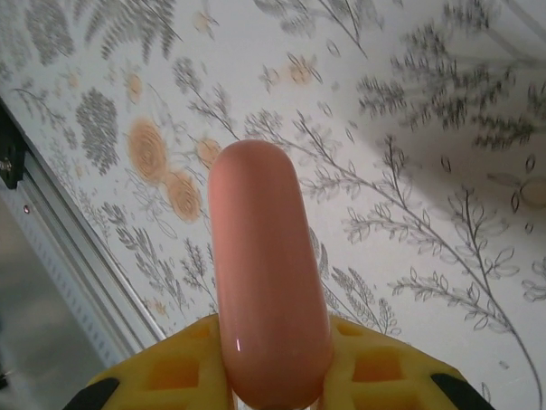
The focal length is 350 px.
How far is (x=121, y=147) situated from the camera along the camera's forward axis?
0.24 m

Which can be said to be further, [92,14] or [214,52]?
[92,14]

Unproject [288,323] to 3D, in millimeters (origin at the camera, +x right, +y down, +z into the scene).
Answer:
(3, 22, 65)

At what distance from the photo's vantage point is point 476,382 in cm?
13.7

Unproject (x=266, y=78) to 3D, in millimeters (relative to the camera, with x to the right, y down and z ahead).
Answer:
(-3, -57, 158)

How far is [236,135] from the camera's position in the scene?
0.18 metres

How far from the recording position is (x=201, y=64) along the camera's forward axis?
180 millimetres

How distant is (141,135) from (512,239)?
0.670 ft

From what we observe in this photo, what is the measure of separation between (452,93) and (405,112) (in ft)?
0.05

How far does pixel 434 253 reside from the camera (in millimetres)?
134

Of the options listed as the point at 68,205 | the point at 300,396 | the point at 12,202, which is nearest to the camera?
the point at 300,396

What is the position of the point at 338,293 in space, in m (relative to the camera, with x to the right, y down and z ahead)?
(0.030, 0.041, 0.165)

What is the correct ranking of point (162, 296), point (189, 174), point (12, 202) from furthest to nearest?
point (12, 202)
point (162, 296)
point (189, 174)

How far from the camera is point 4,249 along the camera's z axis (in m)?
0.48

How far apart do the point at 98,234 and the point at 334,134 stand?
0.772 feet

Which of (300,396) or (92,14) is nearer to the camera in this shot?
(300,396)

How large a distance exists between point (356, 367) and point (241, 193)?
0.134 feet

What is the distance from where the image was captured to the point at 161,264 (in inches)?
9.80

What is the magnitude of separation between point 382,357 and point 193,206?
0.522 feet

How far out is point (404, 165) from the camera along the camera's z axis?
0.13 metres

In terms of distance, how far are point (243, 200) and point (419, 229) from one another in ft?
0.29

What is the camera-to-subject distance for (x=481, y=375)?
13.5 cm

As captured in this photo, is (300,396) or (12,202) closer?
(300,396)
